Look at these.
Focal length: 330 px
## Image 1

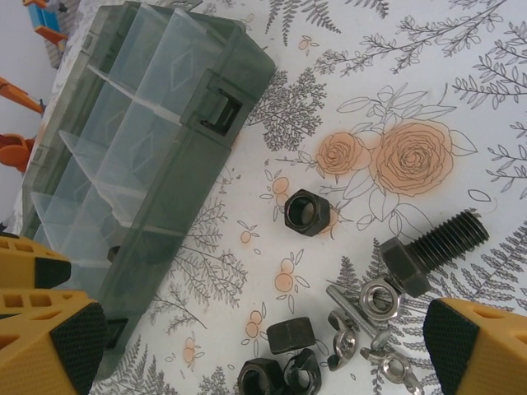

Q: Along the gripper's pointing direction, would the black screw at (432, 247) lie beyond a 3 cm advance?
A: Yep
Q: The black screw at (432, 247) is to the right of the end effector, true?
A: Yep
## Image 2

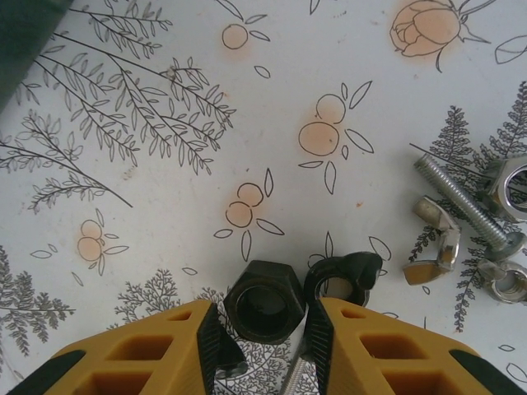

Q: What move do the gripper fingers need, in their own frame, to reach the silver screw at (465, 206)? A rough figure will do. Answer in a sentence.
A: The fingertips need to go 6 cm right, 3 cm up and 2 cm forward.
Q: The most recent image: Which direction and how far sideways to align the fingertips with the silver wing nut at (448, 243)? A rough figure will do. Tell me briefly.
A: Roughly 5 cm right.
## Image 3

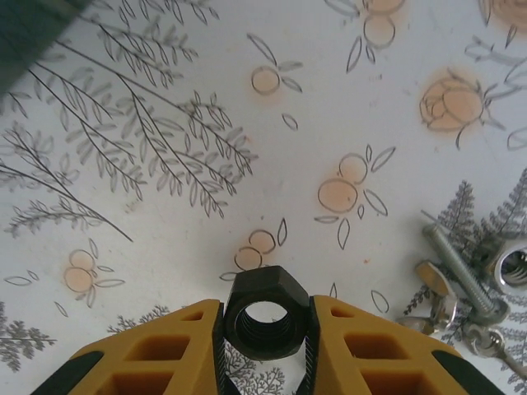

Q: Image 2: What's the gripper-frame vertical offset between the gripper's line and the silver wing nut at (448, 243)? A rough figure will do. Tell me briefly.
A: 2 cm up in the wrist view.
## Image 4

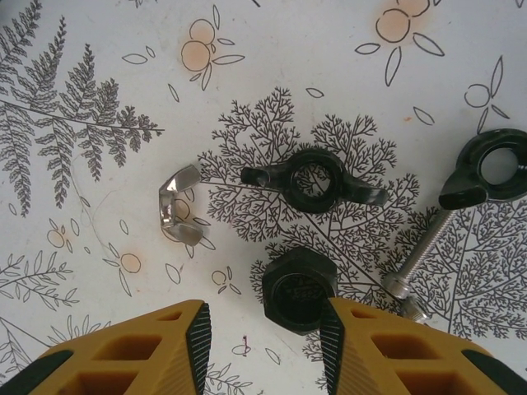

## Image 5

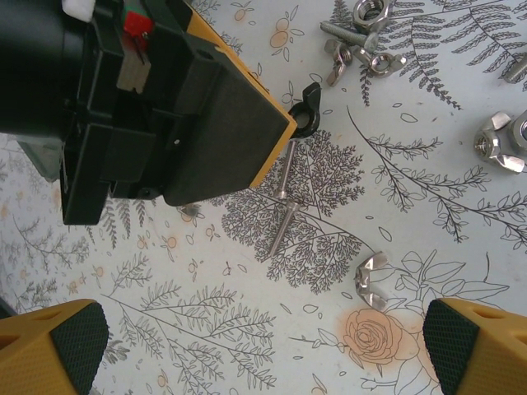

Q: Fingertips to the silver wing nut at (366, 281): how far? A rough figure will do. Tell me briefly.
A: Something like 8 cm.
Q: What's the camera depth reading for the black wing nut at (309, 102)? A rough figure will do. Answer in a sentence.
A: The camera is 17 cm from the black wing nut at (309, 102).
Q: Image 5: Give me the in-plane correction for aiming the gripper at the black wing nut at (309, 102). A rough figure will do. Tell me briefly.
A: You'd go 2 cm right and 4 cm up.
